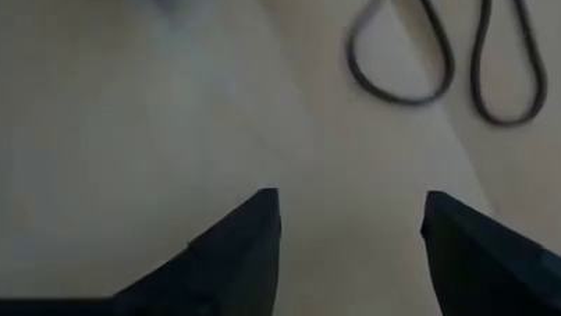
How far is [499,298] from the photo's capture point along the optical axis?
0.068m

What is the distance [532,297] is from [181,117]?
10.2cm

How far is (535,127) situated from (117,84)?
13.7 cm

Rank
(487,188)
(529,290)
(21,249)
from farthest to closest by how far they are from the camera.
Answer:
(487,188) → (21,249) → (529,290)

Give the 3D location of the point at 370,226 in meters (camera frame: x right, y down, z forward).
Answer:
(0.028, 0.021, 0.137)

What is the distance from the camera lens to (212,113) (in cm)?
13.5

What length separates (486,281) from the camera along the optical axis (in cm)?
7.2

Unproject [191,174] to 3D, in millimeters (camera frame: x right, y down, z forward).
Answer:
(-25, 5, 132)

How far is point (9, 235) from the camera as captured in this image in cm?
12.3

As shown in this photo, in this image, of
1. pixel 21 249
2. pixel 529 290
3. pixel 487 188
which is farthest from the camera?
pixel 487 188

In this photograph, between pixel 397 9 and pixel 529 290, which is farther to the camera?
pixel 397 9

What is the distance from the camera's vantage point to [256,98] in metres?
0.138

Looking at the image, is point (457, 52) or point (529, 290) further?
point (457, 52)

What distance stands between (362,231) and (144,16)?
0.304ft

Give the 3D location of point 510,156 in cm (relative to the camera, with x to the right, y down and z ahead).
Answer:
(7.7, 0.0, 14.7)

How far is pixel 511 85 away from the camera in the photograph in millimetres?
151

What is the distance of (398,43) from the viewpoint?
147 millimetres

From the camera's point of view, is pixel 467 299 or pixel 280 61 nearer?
pixel 467 299

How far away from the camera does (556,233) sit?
0.479 ft

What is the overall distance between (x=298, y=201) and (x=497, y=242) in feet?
0.227

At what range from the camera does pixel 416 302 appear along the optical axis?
0.136m

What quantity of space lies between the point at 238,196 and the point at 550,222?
0.339ft

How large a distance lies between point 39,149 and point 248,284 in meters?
0.083
